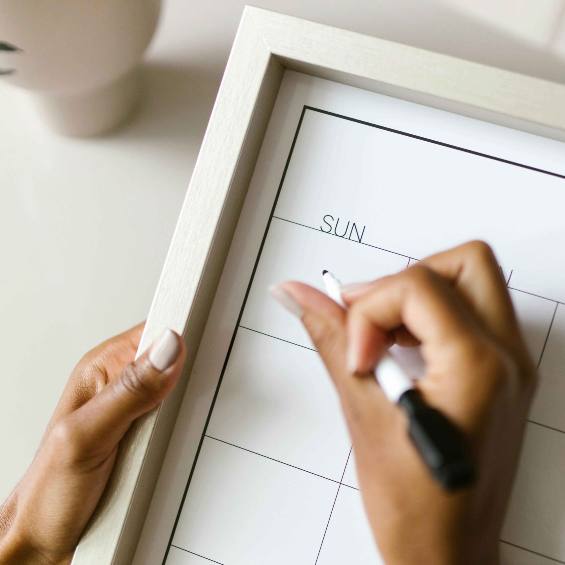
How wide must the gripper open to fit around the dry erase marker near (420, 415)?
1.3 cm
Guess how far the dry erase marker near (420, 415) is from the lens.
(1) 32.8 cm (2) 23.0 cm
(1) 32.8 cm
